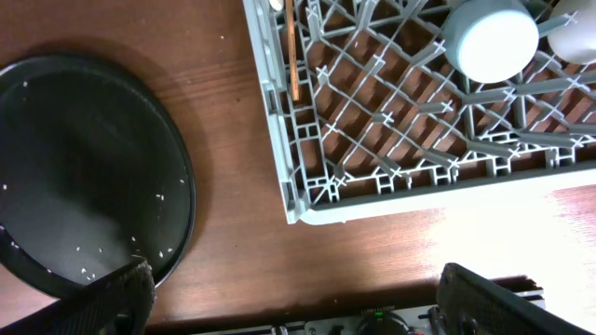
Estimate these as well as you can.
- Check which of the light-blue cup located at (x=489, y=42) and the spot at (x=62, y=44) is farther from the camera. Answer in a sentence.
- Of the pair the light-blue cup located at (x=489, y=42) and the spot at (x=62, y=44), the one farther out is the spot at (x=62, y=44).
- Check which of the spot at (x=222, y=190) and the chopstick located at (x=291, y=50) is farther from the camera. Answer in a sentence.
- Of the pair the spot at (x=222, y=190) and the chopstick located at (x=291, y=50), the one farther out is the spot at (x=222, y=190).
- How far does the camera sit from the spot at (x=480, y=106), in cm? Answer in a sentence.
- The camera is separated from the spot at (x=480, y=106) by 33.8cm.
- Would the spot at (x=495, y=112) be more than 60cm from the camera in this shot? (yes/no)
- no
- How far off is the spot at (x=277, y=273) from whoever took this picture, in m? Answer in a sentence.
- The camera sees the spot at (x=277, y=273) at a depth of 0.424m.
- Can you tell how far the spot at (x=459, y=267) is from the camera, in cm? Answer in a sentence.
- From the viewpoint of this photo, the spot at (x=459, y=267) is 8.7cm away.
